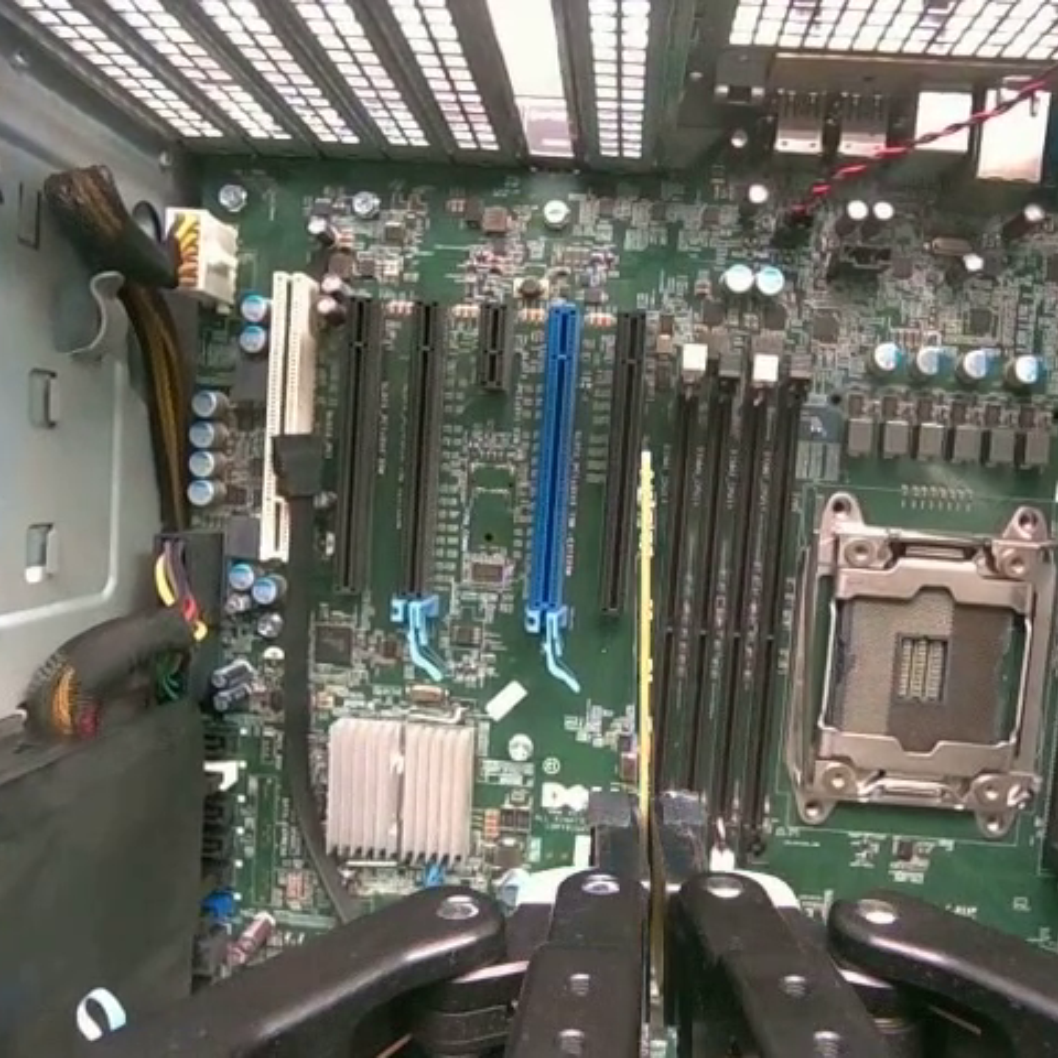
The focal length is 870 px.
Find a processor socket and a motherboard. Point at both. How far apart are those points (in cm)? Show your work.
Processor socket: at (929, 693), depth ≈ 26.6 cm
Motherboard: at (889, 386), depth ≈ 26.2 cm
Difference in the image plane ≈ 9.5 cm
Depth difference = 26.6 - 26.2 = 0.4 cm
Distance = sqrt(difference in the image plane^2 + depth difference^2) = sqrt(9.5^2 + 0.4^2) = 9.5 cm
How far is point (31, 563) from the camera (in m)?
0.22
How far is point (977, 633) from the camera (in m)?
0.26
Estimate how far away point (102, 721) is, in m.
0.22
